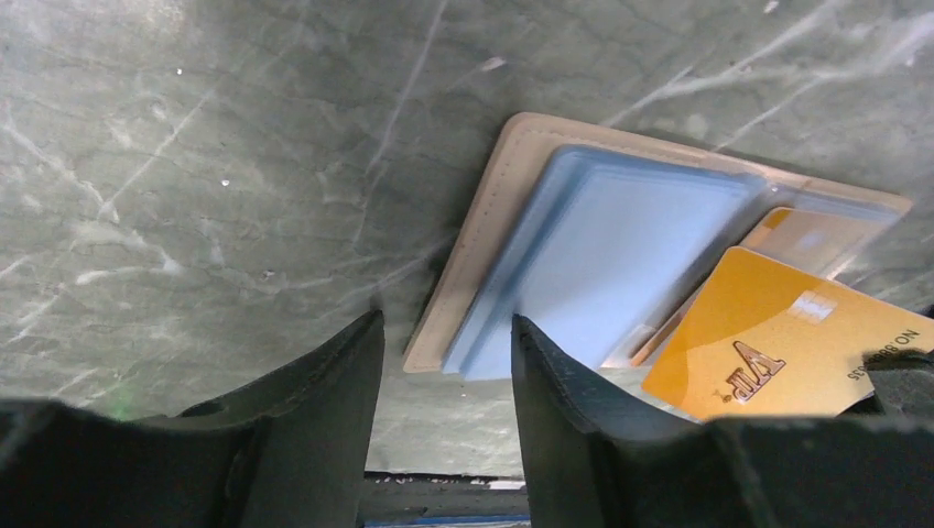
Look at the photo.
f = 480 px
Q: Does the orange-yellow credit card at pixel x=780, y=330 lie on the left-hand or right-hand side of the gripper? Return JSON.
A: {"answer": "right"}
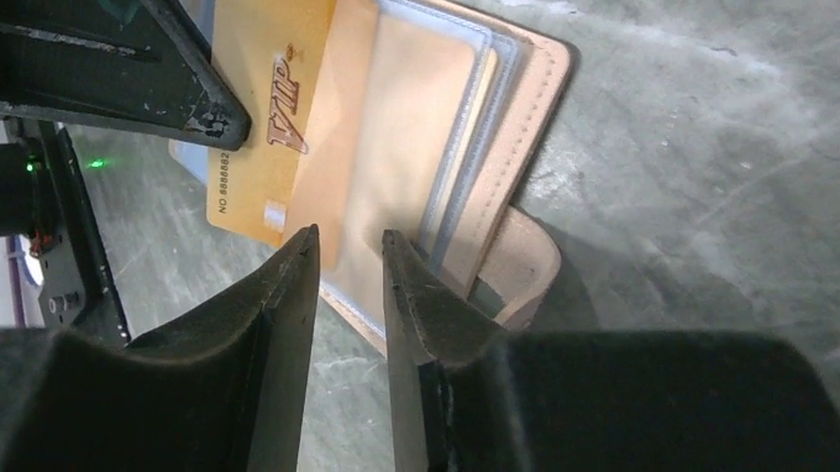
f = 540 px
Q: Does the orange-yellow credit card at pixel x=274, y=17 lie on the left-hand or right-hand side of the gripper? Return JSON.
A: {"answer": "left"}
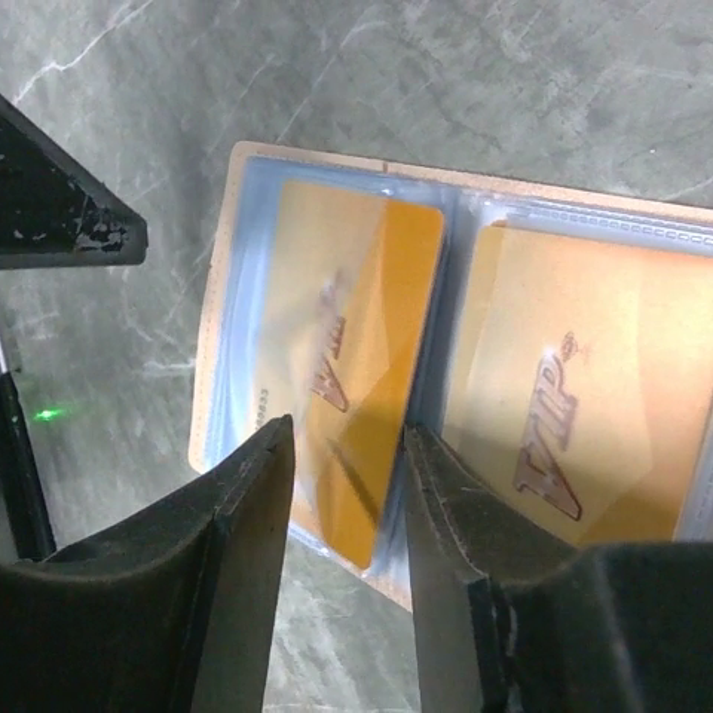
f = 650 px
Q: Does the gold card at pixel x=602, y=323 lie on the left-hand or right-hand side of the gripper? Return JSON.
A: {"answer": "right"}
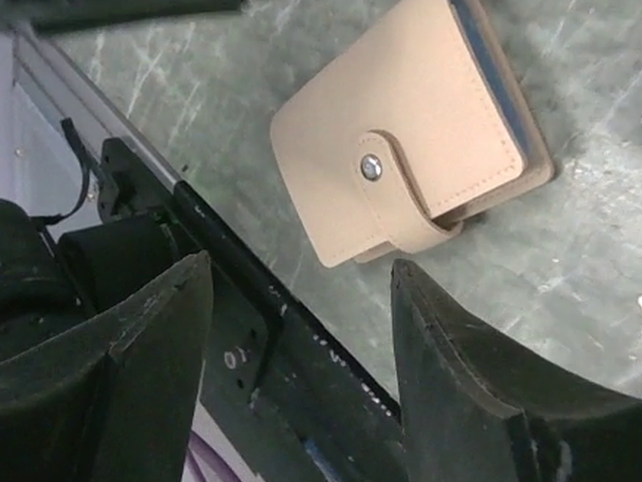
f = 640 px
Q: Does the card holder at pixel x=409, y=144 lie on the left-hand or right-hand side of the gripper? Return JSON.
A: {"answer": "right"}
